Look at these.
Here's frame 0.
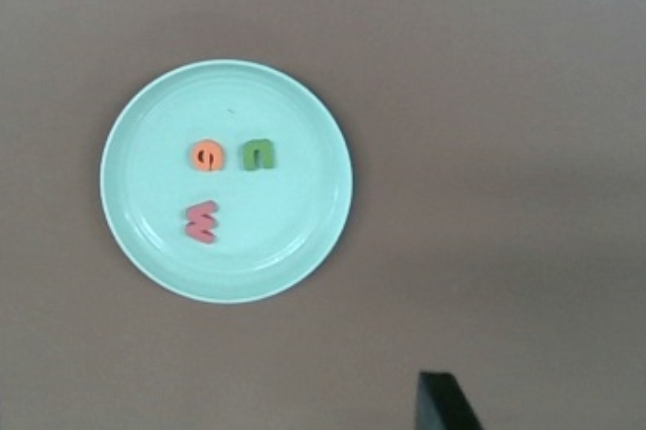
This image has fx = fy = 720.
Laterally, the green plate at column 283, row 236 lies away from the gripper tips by 3.3 cm right.
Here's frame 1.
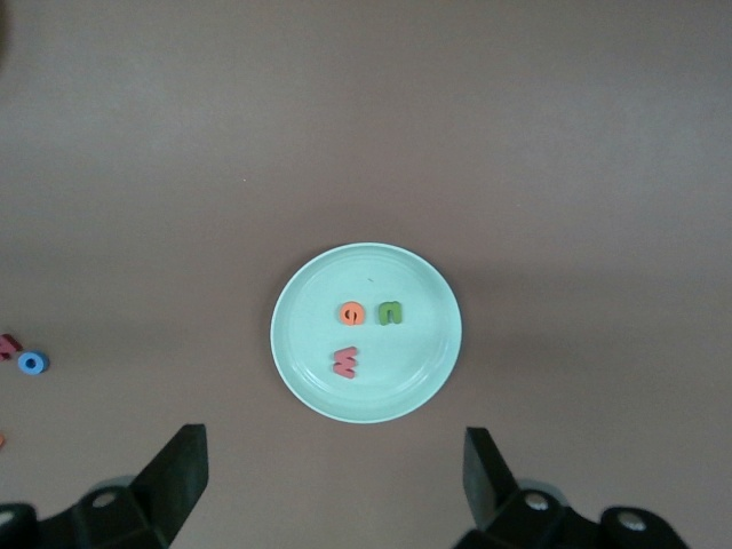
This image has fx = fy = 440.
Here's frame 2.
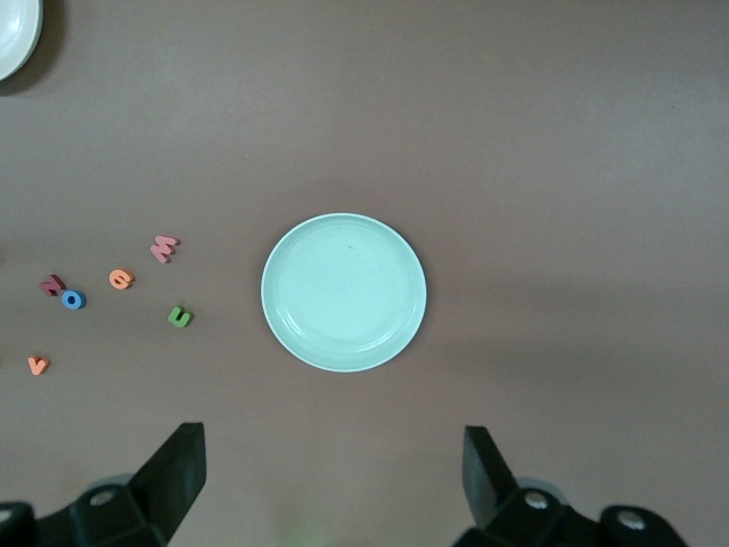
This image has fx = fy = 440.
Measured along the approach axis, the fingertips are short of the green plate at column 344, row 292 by 38.9 cm.
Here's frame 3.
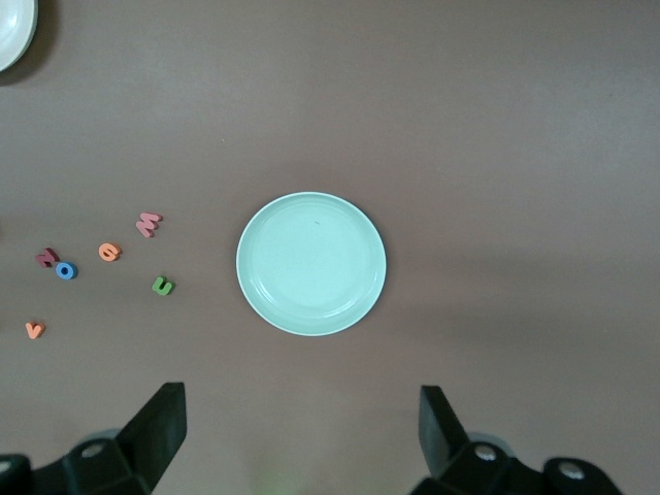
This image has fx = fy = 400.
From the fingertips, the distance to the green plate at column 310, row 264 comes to 38.9 cm.
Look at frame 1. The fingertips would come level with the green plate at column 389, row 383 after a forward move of 32.1 cm.
